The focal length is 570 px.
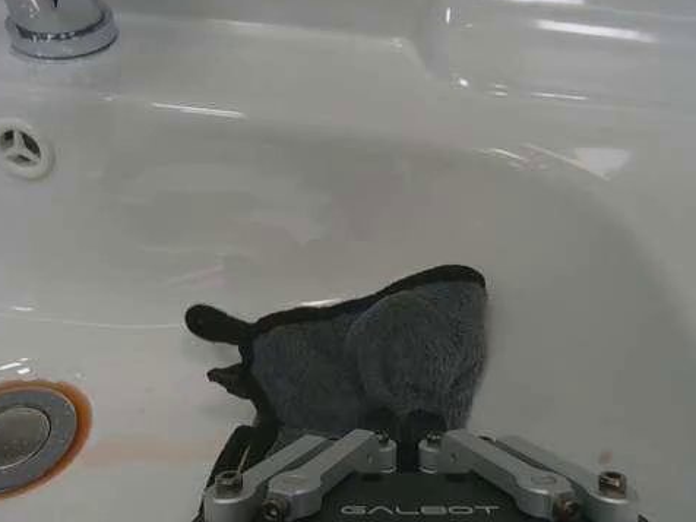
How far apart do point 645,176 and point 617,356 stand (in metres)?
0.092

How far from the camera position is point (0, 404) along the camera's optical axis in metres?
0.298

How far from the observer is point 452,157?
25.8 centimetres

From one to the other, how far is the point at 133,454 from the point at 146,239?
10.9 cm

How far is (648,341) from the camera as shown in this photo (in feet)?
0.648

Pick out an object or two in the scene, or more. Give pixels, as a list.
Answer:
- towel [370,353]

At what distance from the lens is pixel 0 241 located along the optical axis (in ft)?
0.999

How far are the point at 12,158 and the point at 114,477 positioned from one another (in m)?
0.162

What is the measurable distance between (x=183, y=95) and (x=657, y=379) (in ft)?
0.775

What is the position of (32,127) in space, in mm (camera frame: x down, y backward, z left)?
(-62, -276, 147)

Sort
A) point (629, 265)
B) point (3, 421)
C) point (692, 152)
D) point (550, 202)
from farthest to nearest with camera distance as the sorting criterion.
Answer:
point (3, 421) > point (692, 152) > point (550, 202) > point (629, 265)

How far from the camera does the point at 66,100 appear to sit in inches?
10.74

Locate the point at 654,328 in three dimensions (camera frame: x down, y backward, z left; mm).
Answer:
(24, -198, -109)

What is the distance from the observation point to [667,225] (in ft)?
0.743

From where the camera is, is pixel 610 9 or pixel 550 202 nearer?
pixel 550 202

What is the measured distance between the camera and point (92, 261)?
307 millimetres

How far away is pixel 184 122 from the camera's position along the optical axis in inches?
10.67

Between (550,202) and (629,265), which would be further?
(550,202)
